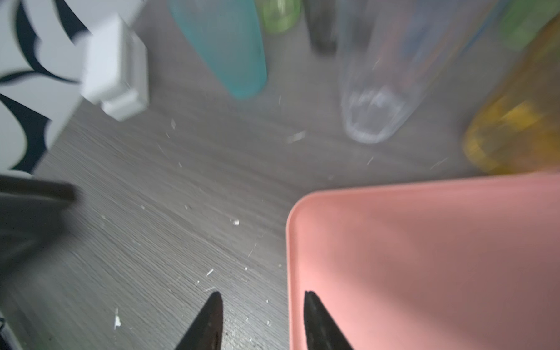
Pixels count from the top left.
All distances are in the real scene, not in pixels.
Input: Distance, point (x=32, y=290) to point (x=428, y=228)?
Output: 50.7 cm
Input: Can you tell how far point (x=316, y=94) is from the camera?
Output: 26.6 cm
Input: Which sits further from the lens, point (x=270, y=216) or point (x=32, y=290)?
Output: point (x=32, y=290)
